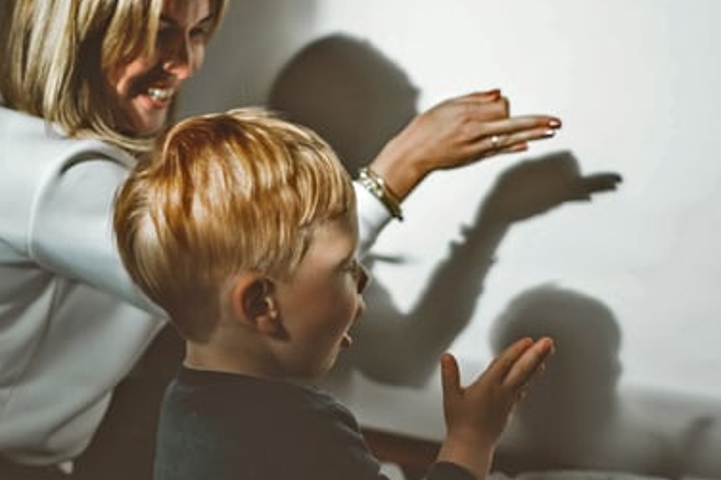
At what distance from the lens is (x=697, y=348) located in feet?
3.37

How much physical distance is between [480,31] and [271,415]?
0.51 metres

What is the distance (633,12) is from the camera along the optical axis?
98 centimetres

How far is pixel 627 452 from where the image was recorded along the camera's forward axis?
3.40 ft

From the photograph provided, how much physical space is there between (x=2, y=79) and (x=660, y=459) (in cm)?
72

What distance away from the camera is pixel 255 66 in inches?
37.9

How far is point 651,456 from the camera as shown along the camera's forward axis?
1.03 m

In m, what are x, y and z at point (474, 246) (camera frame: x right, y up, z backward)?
(0.11, -0.01, -1.03)

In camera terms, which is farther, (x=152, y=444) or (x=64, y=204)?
(x=152, y=444)

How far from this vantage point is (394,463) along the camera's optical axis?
0.96 m

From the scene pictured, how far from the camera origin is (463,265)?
40.5 inches

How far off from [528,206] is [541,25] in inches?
7.0

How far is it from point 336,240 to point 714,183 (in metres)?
0.53

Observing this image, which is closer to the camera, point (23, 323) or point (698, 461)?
point (23, 323)

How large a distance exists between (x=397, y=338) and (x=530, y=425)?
0.17m

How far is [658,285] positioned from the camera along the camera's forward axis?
1.03 m

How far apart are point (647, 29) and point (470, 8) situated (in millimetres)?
164

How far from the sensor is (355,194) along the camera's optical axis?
654mm

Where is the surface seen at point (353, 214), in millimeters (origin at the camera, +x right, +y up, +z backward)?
(-4, 15, -615)

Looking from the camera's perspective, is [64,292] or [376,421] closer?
[64,292]

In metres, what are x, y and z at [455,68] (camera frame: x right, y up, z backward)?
(0.09, 0.16, -0.98)
